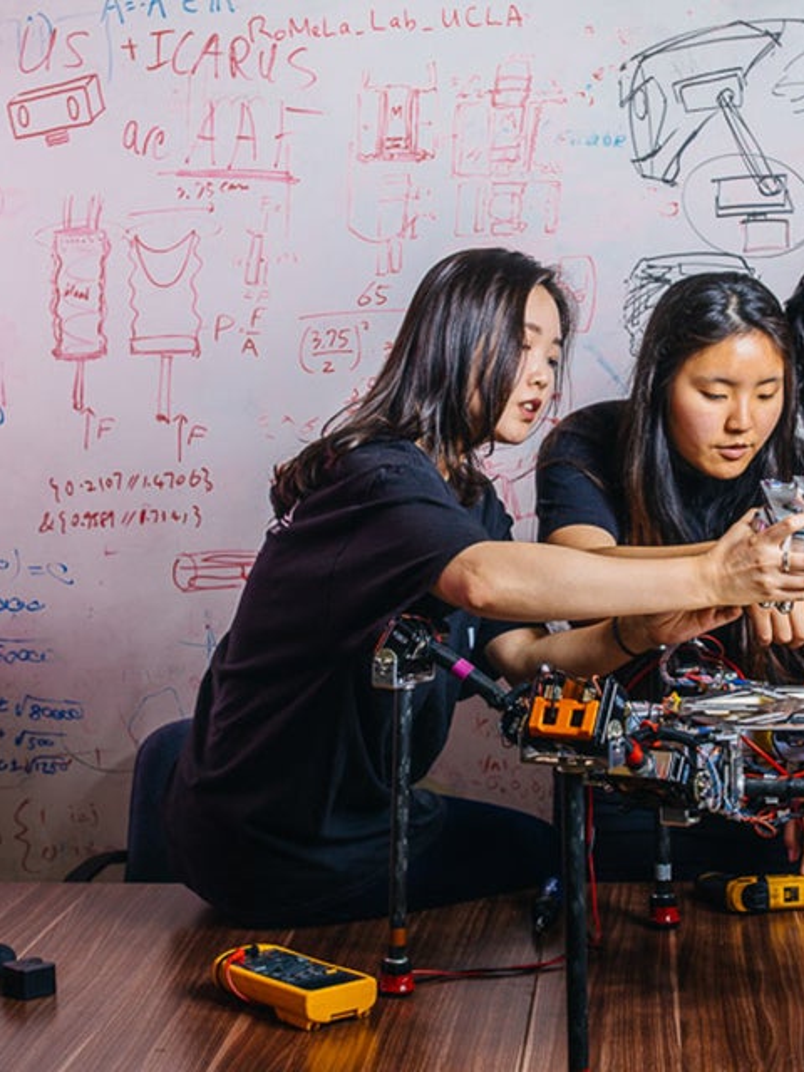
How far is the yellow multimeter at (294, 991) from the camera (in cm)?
188.9
